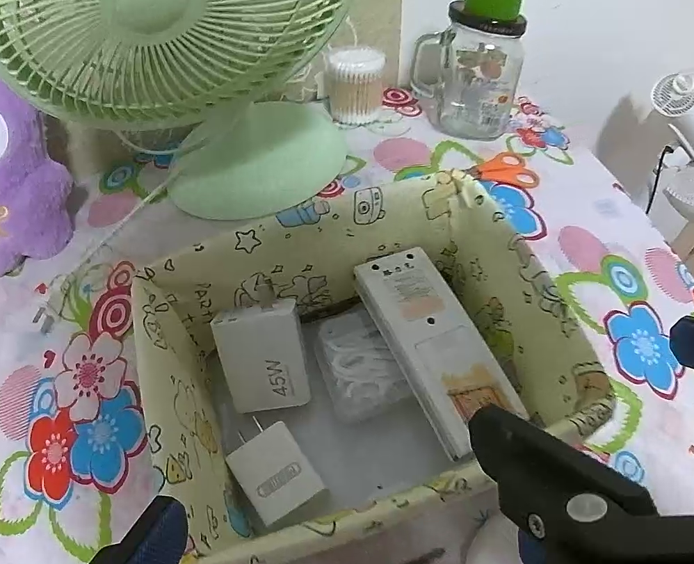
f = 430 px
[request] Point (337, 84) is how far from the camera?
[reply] 16.0 inches.
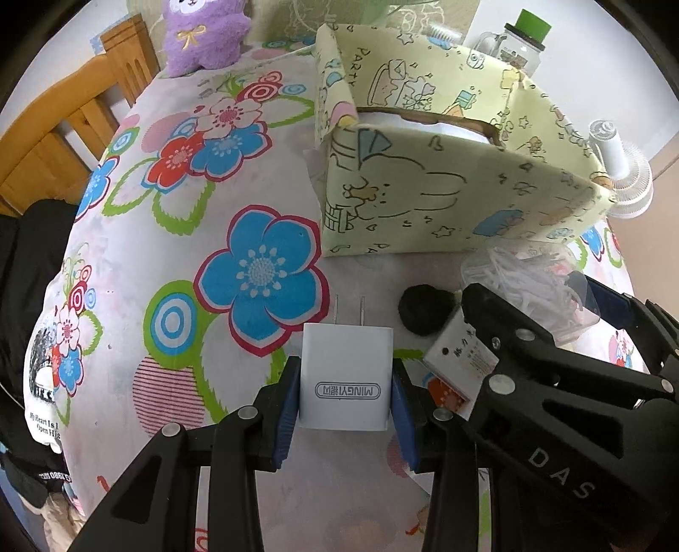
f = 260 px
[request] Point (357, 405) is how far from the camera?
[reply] 4.0 inches.
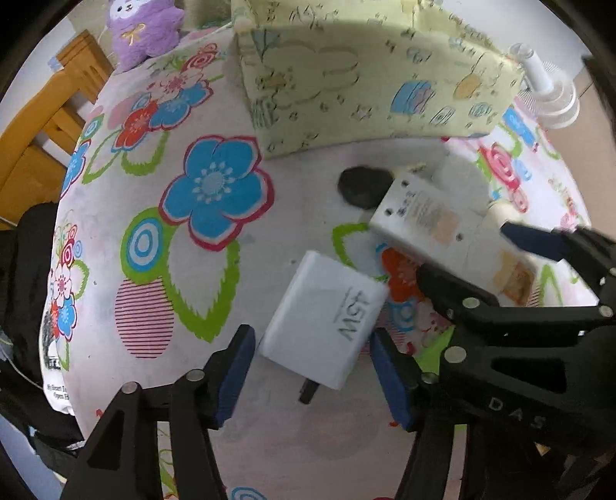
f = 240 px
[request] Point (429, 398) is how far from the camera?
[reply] 2.4 inches.
